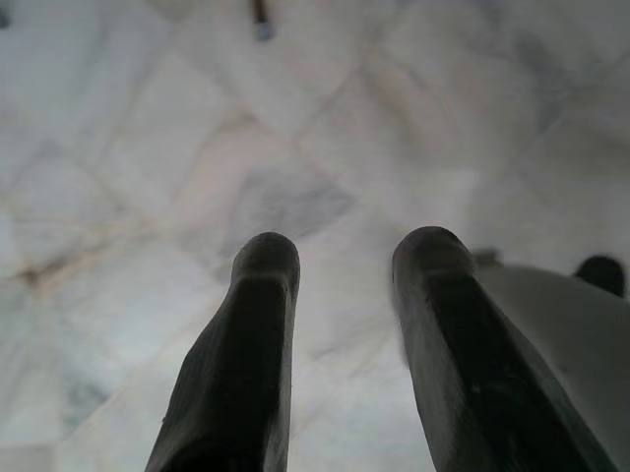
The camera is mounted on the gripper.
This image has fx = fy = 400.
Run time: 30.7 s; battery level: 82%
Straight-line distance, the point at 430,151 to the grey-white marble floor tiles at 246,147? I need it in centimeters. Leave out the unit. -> 27.5
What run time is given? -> The run time given is 30.7 s.
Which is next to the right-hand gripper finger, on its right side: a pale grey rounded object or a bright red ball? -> A pale grey rounded object
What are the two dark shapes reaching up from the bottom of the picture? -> The gripper's fingers
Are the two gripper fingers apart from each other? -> Yes, there is a gap between the two fingers.
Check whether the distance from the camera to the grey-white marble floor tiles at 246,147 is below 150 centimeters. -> Yep.
